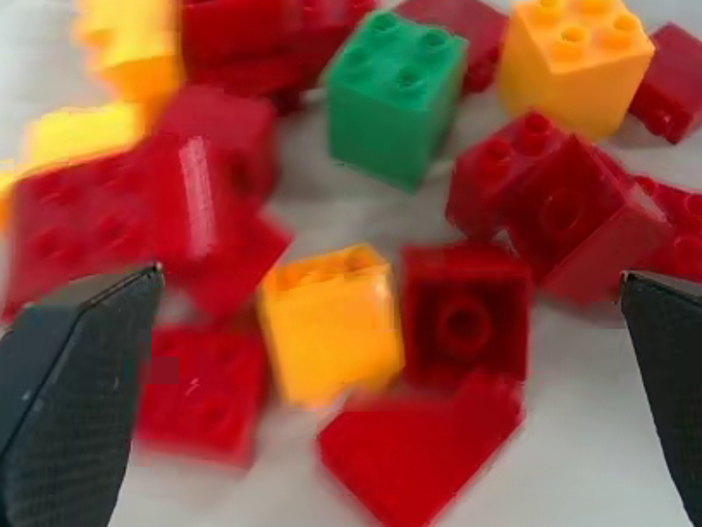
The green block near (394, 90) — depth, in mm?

179 millimeters

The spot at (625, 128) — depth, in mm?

213 millimeters

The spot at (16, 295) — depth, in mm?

157 millimeters

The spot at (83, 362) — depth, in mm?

72 millimeters

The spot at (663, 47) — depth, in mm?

208 millimeters

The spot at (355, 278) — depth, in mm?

162 millimeters

